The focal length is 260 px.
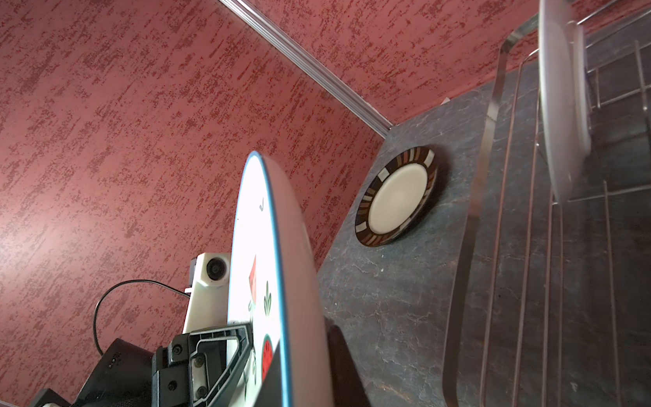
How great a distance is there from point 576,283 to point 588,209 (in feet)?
0.243

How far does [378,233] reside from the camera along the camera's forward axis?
1.761ft

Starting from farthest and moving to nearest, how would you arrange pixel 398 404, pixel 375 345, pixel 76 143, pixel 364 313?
pixel 76 143 → pixel 364 313 → pixel 375 345 → pixel 398 404

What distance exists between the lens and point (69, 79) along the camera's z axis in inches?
21.83

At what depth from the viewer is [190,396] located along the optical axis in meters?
0.206

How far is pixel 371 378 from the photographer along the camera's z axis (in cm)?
39.2

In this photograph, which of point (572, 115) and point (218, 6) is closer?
point (572, 115)

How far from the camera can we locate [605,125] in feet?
1.008

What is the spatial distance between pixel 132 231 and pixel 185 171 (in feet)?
0.585

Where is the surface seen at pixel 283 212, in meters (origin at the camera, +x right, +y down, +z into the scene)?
(-0.013, 0.002, 0.079)

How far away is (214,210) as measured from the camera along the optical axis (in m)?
0.674

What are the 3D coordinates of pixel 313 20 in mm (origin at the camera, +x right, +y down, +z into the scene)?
(-32, -424, 635)

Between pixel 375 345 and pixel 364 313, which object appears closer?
pixel 375 345

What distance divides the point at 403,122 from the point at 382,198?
272mm

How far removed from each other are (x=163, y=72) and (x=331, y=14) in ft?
1.431

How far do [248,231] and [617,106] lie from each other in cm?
41.2

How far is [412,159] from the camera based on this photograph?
1.880 ft

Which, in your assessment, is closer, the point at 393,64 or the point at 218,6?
the point at 393,64

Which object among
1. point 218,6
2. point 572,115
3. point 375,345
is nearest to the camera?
point 572,115

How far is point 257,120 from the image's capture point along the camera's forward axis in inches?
28.32

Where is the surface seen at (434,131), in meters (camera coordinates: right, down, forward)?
(0.239, -0.152, 0.597)

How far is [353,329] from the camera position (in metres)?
0.478

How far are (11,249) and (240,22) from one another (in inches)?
28.96
